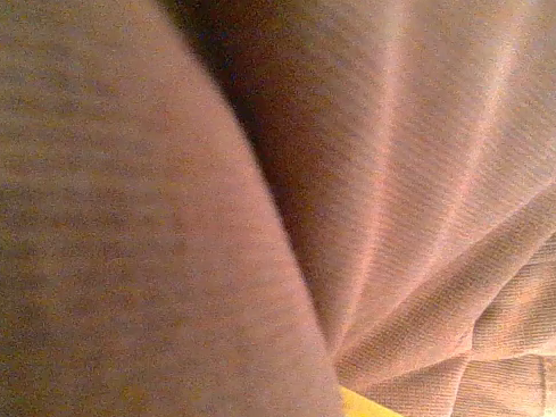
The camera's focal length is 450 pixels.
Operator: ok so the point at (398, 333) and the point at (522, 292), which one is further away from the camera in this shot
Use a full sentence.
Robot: Measured from the camera, the farther of the point at (398, 333) and the point at (522, 292) is the point at (522, 292).
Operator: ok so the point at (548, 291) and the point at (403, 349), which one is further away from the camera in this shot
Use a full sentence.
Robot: Measured from the camera, the farther of the point at (548, 291) and the point at (403, 349) is the point at (548, 291).
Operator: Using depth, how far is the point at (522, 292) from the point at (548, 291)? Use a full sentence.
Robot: The distance of the point at (522, 292) from the point at (548, 291) is about 0.008 m.
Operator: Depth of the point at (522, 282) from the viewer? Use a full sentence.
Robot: In camera coordinates, the point at (522, 282) has a depth of 0.141 m.
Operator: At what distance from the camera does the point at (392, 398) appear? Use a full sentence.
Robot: The camera is separated from the point at (392, 398) by 0.131 m.
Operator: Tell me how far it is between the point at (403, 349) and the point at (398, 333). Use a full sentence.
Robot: distance from the point at (403, 349) to the point at (398, 333) is roughly 0.005 m
